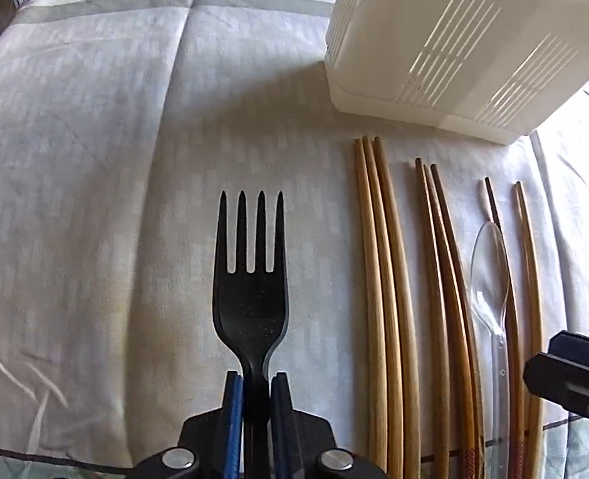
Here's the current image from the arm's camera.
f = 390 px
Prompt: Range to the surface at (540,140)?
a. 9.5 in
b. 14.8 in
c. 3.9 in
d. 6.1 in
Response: a

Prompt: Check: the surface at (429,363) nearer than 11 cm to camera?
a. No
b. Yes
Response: a

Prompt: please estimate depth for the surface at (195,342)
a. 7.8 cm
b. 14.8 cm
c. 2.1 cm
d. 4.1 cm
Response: b

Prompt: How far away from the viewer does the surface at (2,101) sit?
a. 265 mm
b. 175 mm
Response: b

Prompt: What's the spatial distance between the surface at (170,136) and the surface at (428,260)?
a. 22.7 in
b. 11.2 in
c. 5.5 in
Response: c

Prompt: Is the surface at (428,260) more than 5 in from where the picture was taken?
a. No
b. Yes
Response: b

